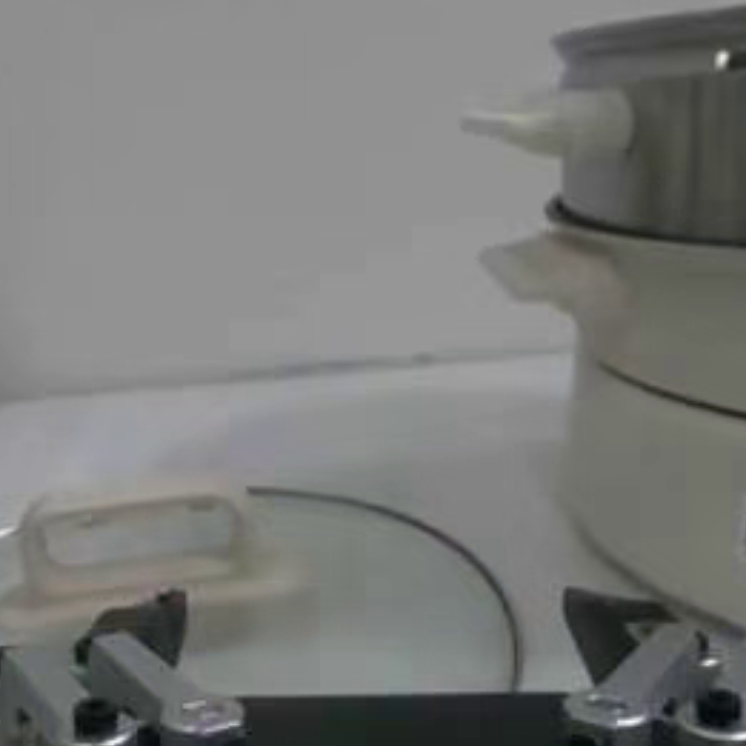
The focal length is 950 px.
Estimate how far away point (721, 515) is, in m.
0.32
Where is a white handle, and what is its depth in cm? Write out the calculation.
Location: (170, 495)
Opposite edges: (22, 552), (254, 521)
Span in pixels = sqrt((254 - 22)**2 + (552 - 521)**2) = 234 px
Actual span ~ 8.7 cm
Depth = focal length * actual span / span in pixels = 950 * 8.7 / 234 = 35.3 cm
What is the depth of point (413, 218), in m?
0.70
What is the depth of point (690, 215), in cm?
31.1
